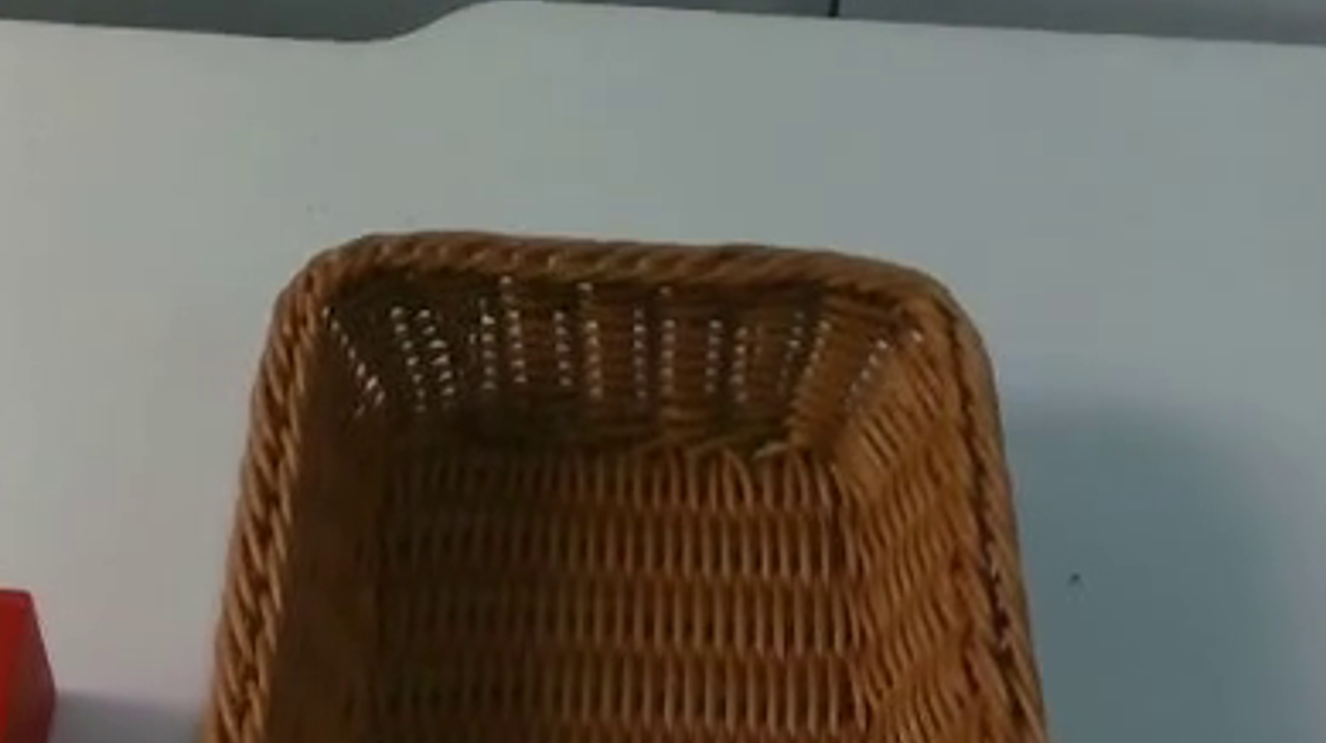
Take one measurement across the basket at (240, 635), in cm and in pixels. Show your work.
True size: about 20.1 cm
Edge pixels: (213, 671), (1037, 671)
Size in pixels = 1037 - 213 = 824 px
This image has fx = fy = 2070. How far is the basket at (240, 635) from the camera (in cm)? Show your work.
Distance from the camera = focal length * true size / size in pixels = 2070 * 20.1 / 824 = 50.5 cm
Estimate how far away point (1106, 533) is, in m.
0.618
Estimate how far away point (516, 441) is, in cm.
62.4
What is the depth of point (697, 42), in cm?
75.6
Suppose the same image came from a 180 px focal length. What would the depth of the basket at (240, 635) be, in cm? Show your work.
Distance from the camera = focal length * true size / size in pixels = 180 * 20.1 / 824 = 4.4 cm
